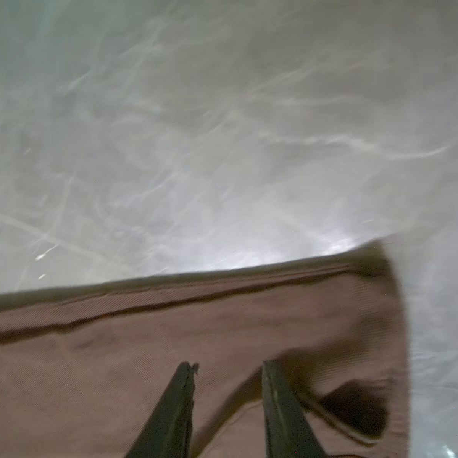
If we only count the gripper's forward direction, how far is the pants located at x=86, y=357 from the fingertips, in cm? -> 7.9 centimeters.
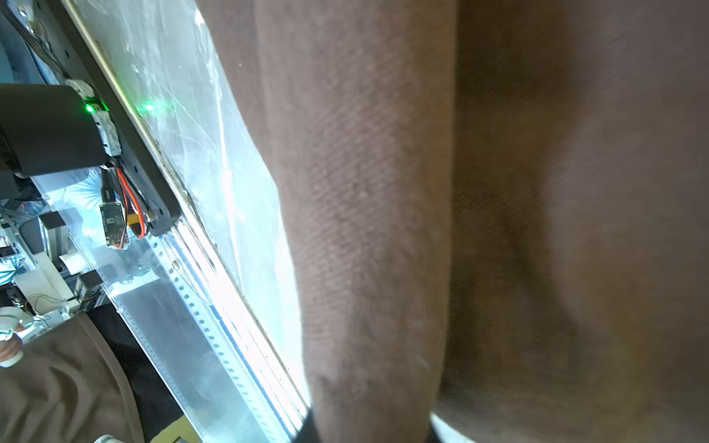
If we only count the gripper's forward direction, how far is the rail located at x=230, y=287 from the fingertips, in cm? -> 12.1 centimeters.
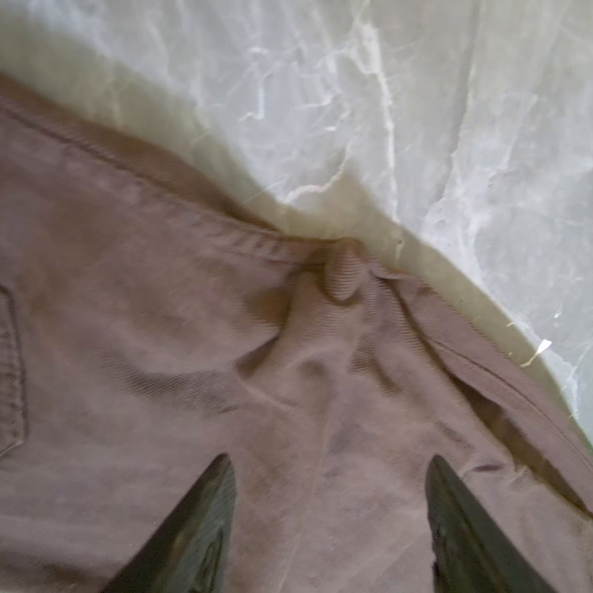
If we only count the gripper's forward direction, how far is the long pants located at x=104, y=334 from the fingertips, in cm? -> 5.2 centimeters.
